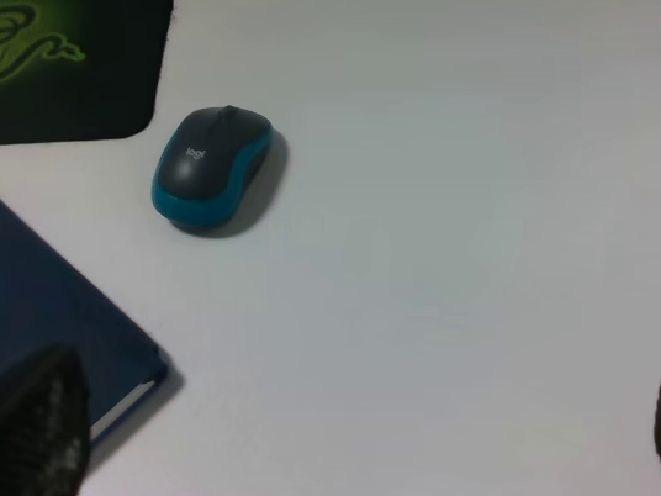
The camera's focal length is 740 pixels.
Relative to the notebook @ (25, 288), is the mouse @ (212, 165) up or down in the image?
Up
Given that the notebook @ (25, 288) won't move, must the mouse @ (212, 165) go left or right to reach it?
Left
